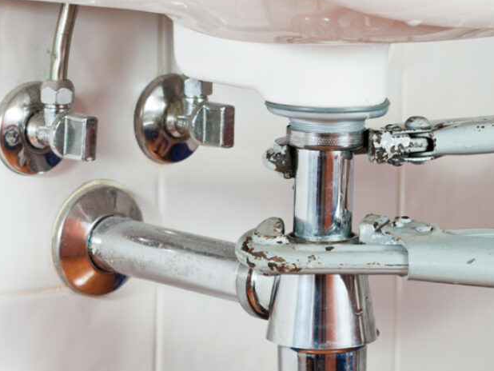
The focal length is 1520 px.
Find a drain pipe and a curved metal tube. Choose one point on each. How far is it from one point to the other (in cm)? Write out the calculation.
Drain pipe: at (323, 301), depth ≈ 86.6 cm
Curved metal tube: at (62, 42), depth ≈ 95.6 cm
Difference in the image plane ≈ 22.6 cm
Depth difference = 95.6 - 86.6 = 9.0 cm
Straight-line distance = √(difference in the image plane² + depth difference²) = √(22.6² + 9.0²) = 24.3 cm
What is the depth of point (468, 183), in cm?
125.8
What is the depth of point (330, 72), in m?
0.831
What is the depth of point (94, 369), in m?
1.057
